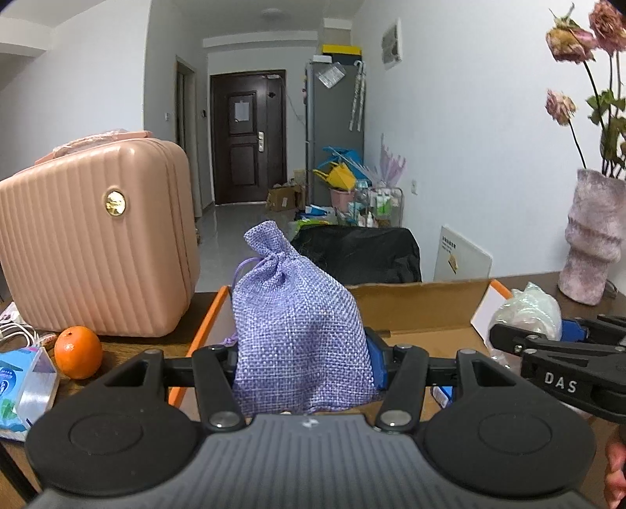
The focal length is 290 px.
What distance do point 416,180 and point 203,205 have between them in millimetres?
3177

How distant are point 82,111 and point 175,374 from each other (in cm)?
298.1

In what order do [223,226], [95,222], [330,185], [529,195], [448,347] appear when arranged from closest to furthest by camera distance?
[95,222]
[448,347]
[529,195]
[330,185]
[223,226]

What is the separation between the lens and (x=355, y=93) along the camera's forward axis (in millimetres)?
2449

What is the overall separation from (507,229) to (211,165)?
13.906ft

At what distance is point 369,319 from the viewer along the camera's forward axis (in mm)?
331

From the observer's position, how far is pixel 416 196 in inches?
64.23

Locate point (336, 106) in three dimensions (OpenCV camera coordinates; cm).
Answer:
(23.2, -147.2, 249.2)

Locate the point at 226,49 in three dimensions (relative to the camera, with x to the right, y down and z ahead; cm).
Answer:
(-128.2, -318.1, 341.4)

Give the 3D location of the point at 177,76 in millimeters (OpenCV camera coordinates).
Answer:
(-1560, -2155, 2651)

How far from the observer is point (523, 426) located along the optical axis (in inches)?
1.79

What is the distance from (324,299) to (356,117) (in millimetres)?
2837

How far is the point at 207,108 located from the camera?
12.446ft

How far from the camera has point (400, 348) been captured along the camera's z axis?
111mm

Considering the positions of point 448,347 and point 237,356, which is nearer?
point 237,356

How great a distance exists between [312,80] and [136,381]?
287.6 centimetres

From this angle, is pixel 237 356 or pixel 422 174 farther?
pixel 422 174

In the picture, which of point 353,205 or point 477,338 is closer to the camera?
point 477,338

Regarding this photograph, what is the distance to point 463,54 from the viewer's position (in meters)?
0.906

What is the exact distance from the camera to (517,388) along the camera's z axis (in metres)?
0.061

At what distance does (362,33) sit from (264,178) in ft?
8.757

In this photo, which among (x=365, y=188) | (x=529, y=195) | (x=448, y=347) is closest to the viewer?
(x=448, y=347)

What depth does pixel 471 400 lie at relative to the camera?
2.38 inches
